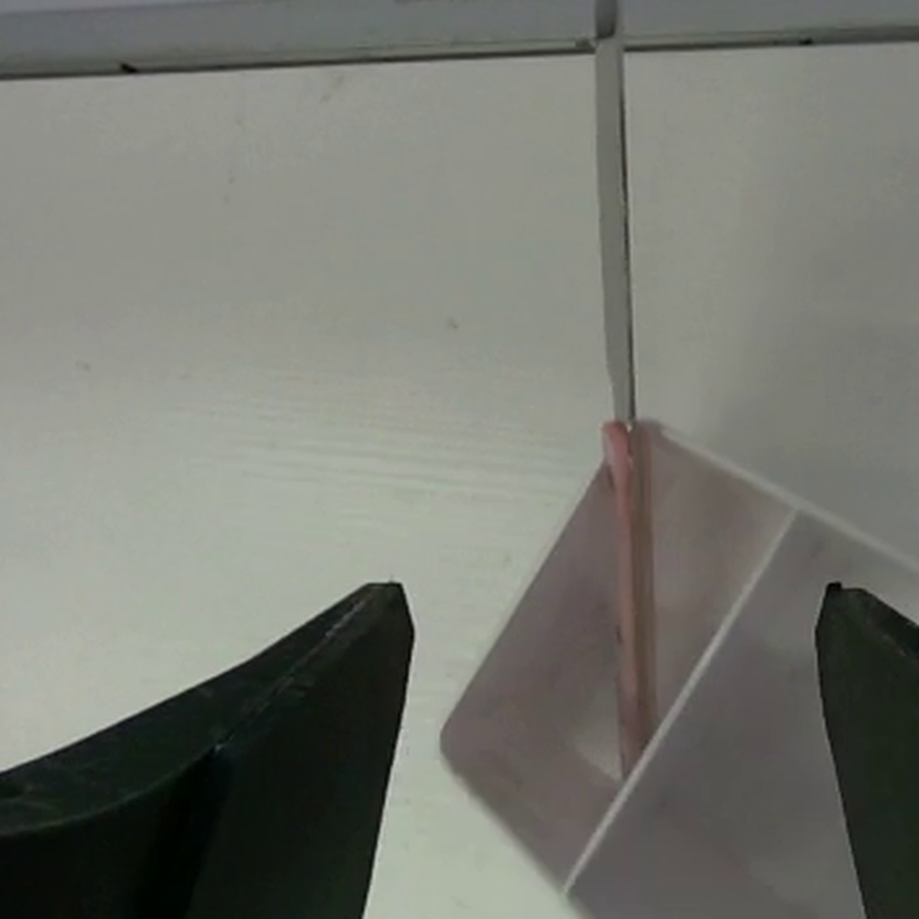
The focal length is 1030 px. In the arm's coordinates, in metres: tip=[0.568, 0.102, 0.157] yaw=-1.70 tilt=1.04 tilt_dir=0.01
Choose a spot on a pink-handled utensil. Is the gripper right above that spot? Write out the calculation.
Pink-handled utensil: at (626, 600)
Spot straight below the gripper: (695, 618)
Error right in the picture ≈ -0.018 m
Error up in the picture ≈ 0.004 m
Picture right, in the arm's axes = (cos(yaw), sin(yaw)) = (cos(-1.70), sin(-1.70)) = (-0.129, -0.992)
Picture up, in the arm's axes = (-sin(yaw), cos(yaw)) = (0.992, -0.129)
Move = error right * picture right + error up * picture up = -0.018 * (-0.129, -0.992) + 0.004 * (0.992, -0.129) = (0.006, 0.017) m
New position = tip + move = (0.568, 0.102) + (0.006, 0.017) = (0.574, 0.119) m
Distance to move = sqrt(0.006^2 + 0.017^2) = 0.018 m
Lined up (within 0.02 m)? 0.018 < 0.02, so yes
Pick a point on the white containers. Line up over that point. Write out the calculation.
White containers: at (748, 847)
Spot straight below the gripper: (695, 618)
Error right in the picture ≈ 0.013 m
Error up in the picture ≈ -0.044 m
Picture right, in the arm's axes = (cos(yaw), sin(yaw)) = (cos(-1.70), sin(-1.70)) = (-0.129, -0.992)
Picture up, in the arm's axes = (-sin(yaw), cos(yaw)) = (0.992, -0.129)
Move = error right * picture right + error up * picture up = 0.013 * (-0.129, -0.992) + (-0.044) * (0.992, -0.129) = (-0.045, -0.007) m
New position = tip + move = (0.568, 0.102) + (-0.045, -0.007) = (0.523, 0.095) m
Distance to move = sqrt((-0.045)^2 + (-0.007)^2) = 0.046 m
Lined up already (within 0.02 m)? 0.046 >= 0.02, so no
